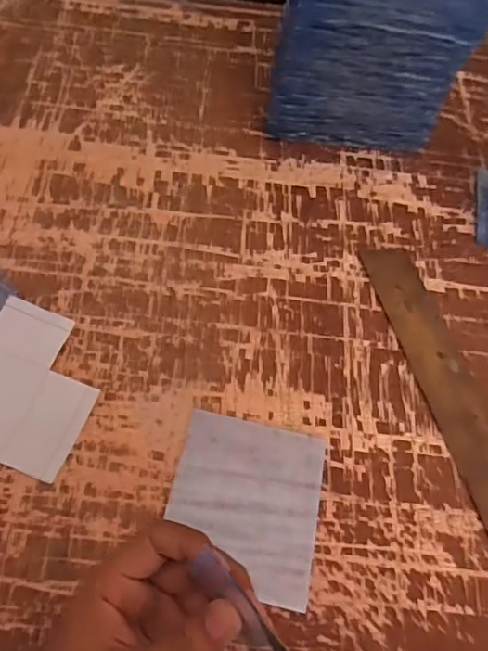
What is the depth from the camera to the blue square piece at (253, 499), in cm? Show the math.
Opposite edges: (306, 435), (264, 604)
True size parallel to the image plane ~ 12.7 cm
Size in the image = sqrt((306 - 264)**2 + (604 - 435)**2) = 174 px
Focal length ~ 540 px
Distance from the camera = focal length * true size / size in the image = 540 * 12.7 / 174 = 39.4 cm
